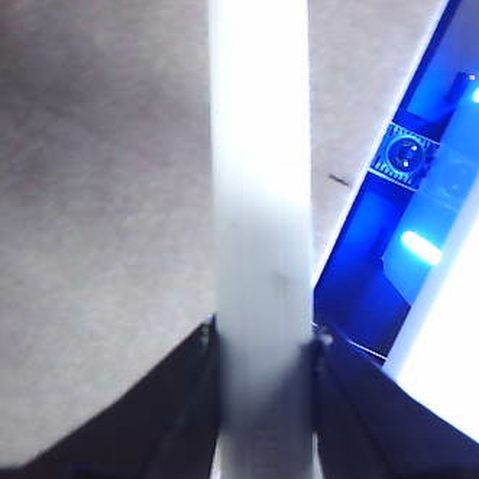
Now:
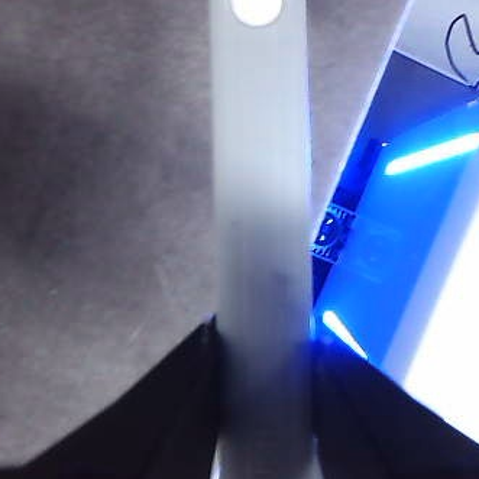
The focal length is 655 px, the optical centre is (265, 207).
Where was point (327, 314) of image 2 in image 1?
[408, 235]
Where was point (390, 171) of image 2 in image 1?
[473, 101]
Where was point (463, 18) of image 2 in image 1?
out of view
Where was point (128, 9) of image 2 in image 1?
out of view
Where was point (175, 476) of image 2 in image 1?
on the gripper
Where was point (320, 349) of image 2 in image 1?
on the gripper
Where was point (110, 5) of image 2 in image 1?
out of view
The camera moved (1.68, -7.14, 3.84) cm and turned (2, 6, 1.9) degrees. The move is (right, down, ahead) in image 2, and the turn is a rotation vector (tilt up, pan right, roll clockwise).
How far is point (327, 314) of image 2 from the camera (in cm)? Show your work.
In image 1: (408, 235)
Lens distortion: small
Without the rotation = (408, 235) rotated by (-2, -6, -1.9) degrees = (339, 254)
Parallax in y = 254 − 314 = -60 px
Pixels from centre = 254 − 207 = 47 px
Depth = (focal length × move down − pixels from centre × move ahead) ÷ parallax = (655 × (-7.14) − 47 × 3.84) ÷ (-60) = (-4676.7 − 180.48) ÷ (-60) = -4857.18 ÷ (-60) = 81.0 cm
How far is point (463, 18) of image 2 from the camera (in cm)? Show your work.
In image 1: out of view, so can't triangulate
Depth by eye ≈ 103.8 cm
